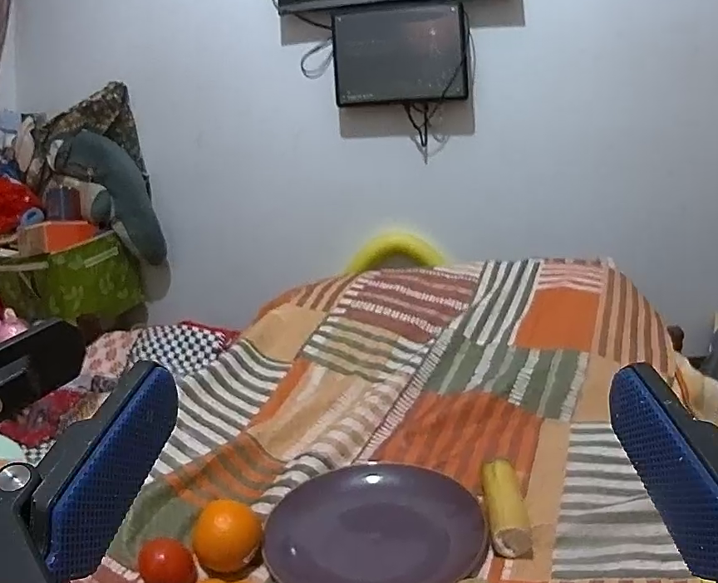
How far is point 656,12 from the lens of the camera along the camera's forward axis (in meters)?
1.184

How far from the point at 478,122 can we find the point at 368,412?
1.120 metres

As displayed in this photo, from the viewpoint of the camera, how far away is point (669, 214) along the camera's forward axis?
138.7 cm

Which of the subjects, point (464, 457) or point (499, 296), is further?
point (499, 296)

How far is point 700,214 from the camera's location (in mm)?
1358

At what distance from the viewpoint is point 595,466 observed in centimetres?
46.6

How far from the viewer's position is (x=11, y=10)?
1696 millimetres

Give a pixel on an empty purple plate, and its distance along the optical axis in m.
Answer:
(375, 536), 0.424 m

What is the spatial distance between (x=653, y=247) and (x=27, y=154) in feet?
7.304

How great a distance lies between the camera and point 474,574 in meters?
0.367

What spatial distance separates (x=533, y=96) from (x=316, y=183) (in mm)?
735

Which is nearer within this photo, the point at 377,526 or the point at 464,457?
the point at 377,526

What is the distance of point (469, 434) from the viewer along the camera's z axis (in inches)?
22.37

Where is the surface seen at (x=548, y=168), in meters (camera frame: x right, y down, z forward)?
(0.568, -0.363, 1.439)

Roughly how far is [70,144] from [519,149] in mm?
1535

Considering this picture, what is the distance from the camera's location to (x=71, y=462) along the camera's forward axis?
8.2cm

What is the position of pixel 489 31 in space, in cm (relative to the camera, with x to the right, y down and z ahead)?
(38.2, -76.1, 133.8)
